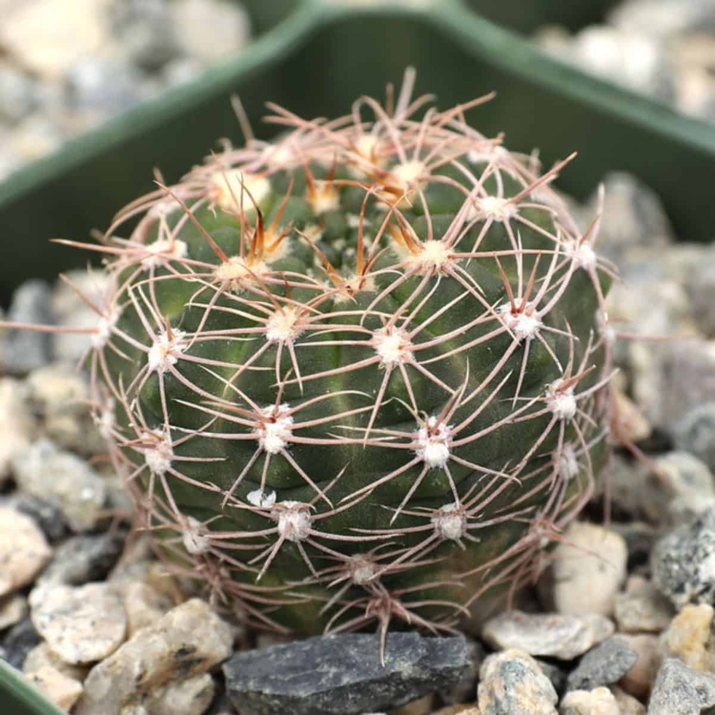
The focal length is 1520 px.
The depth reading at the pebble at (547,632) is eleven centimetres.
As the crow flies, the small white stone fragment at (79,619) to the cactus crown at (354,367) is three centimetres.
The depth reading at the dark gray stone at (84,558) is twelve centimetres.
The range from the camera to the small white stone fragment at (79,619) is eleven centimetres.
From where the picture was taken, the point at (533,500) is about ten centimetres away.
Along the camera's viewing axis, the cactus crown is ten centimetres out.
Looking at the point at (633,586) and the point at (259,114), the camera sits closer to the point at (633,586).
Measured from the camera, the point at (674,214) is fifteen centimetres away.
